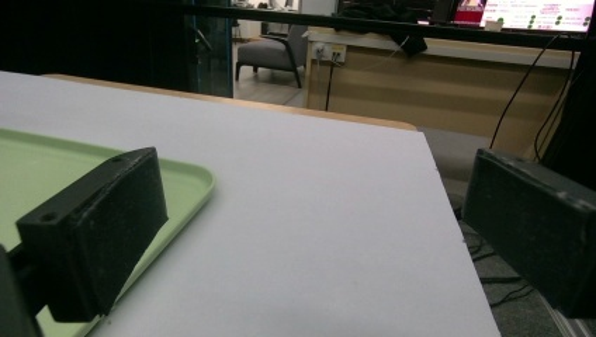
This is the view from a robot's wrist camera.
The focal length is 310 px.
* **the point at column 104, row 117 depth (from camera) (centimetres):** 41
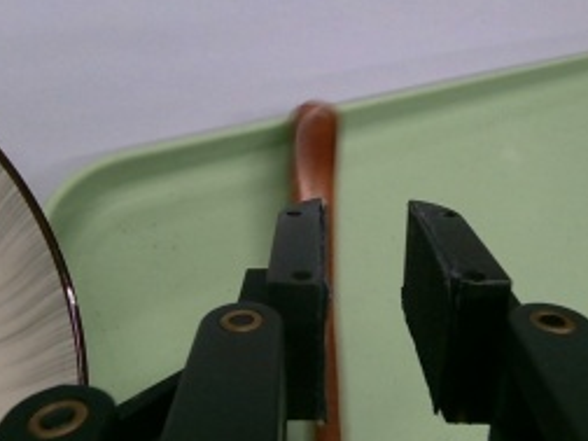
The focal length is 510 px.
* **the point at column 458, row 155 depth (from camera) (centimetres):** 21
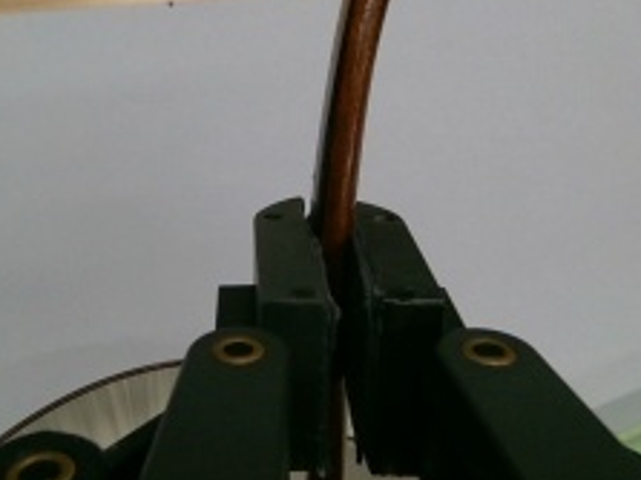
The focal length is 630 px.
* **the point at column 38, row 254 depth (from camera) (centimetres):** 21
